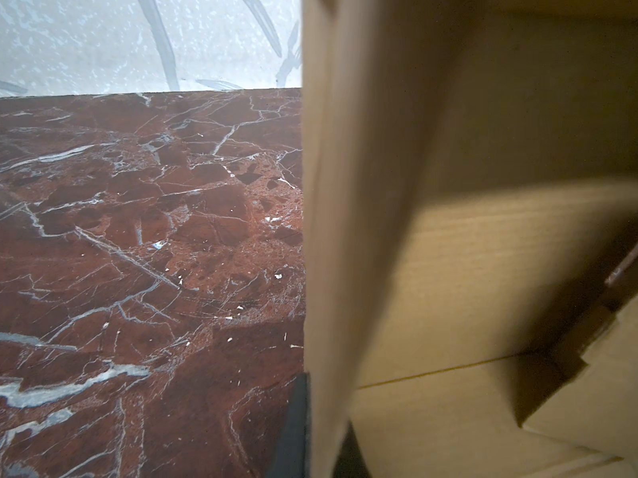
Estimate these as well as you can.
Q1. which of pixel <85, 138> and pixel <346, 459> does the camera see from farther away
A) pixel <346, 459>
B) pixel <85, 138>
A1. B

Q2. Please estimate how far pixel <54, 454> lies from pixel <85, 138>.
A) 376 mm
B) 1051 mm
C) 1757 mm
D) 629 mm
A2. A

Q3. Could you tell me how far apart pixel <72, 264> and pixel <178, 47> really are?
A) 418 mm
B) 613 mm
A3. A

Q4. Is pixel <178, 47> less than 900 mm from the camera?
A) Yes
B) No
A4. A

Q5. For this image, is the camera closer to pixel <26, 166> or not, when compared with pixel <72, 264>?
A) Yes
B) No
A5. B

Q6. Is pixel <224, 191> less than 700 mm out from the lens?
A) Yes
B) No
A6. A

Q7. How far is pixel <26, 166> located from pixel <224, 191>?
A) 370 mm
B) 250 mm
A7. B

